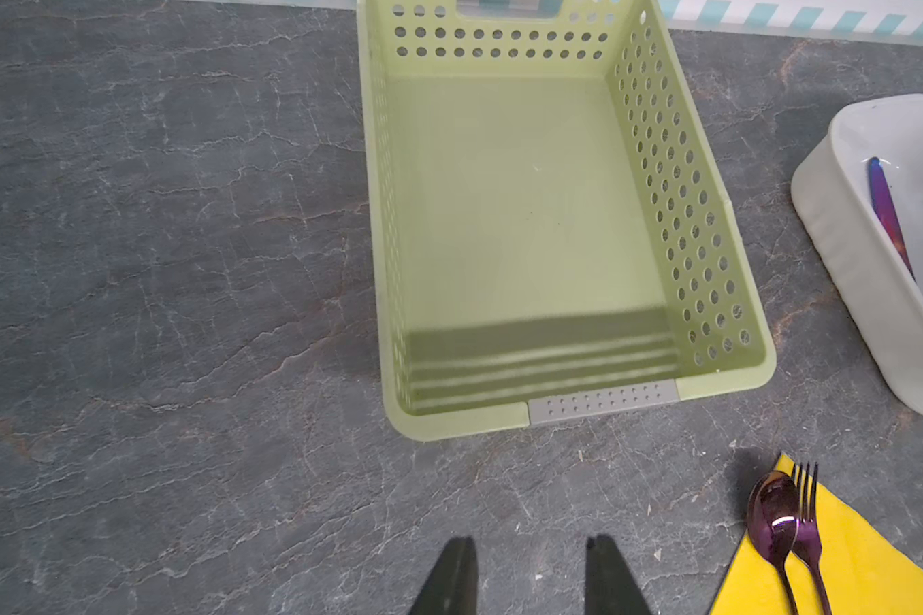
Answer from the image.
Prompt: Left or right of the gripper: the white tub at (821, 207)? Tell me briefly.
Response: Should be right.

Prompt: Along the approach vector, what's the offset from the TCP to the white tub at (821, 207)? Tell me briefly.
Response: Still 29.4 centimetres.

